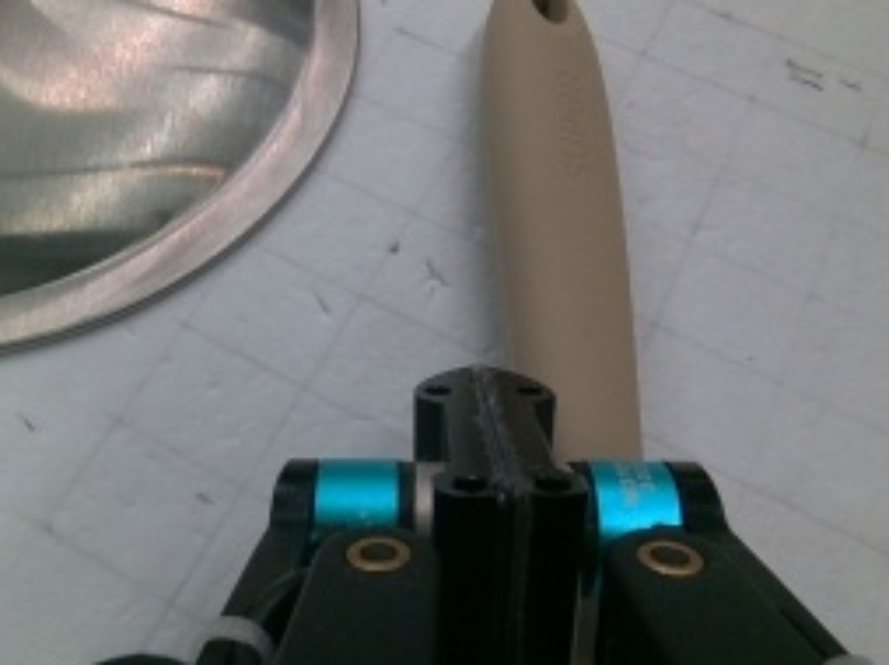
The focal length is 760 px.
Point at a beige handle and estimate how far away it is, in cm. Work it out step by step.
Position in the image: (547, 131)
Endpoints: (496, 226), (621, 213)
Span in the image = sqrt((621 - 496)^2 + (226 - 213)^2) = 126 px
Physical span: about 1.9 cm
Depth = focal length * physical span / span in the image = 760 * 1.9 / 126 = 11.5 cm
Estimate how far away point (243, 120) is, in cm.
14.3
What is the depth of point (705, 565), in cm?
6.4
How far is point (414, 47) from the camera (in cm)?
15.7
